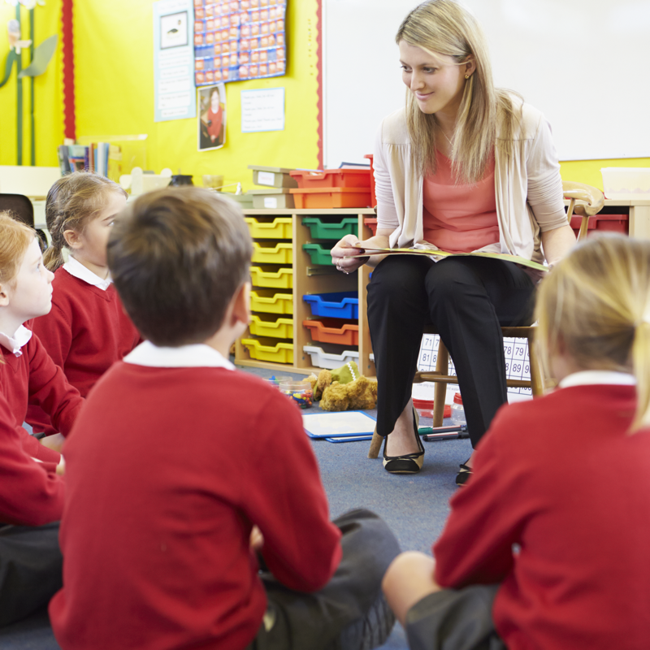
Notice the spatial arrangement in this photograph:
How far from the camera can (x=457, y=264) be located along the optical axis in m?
1.55

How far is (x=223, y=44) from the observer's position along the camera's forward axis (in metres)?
3.73

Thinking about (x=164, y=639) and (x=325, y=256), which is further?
(x=325, y=256)

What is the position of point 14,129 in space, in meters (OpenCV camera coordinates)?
(-1.79, -1.12, 4.29)

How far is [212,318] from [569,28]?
234 centimetres

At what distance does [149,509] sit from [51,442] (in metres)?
0.90

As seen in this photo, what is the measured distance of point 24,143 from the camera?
14.2 feet

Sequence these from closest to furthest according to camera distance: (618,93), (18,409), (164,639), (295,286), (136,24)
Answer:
(164,639) → (18,409) → (618,93) → (295,286) → (136,24)

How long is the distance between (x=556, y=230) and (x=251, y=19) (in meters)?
2.39

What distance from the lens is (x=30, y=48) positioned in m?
4.28

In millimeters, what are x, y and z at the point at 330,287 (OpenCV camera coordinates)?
(23, -162, 3203)

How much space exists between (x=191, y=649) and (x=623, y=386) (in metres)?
0.46

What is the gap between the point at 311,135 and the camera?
347 centimetres

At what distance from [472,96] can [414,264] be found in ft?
1.29

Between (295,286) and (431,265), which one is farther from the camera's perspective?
(295,286)

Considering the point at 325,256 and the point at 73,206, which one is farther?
the point at 325,256

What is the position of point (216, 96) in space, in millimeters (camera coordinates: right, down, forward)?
(-555, -1171, 3818)

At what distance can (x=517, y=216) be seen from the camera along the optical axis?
1.68 meters

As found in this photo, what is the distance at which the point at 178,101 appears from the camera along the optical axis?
399cm

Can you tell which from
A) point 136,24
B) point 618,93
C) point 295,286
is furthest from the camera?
point 136,24

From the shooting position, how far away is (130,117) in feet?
14.0

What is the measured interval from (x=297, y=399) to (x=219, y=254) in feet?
5.75

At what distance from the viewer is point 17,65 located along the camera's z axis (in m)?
4.24
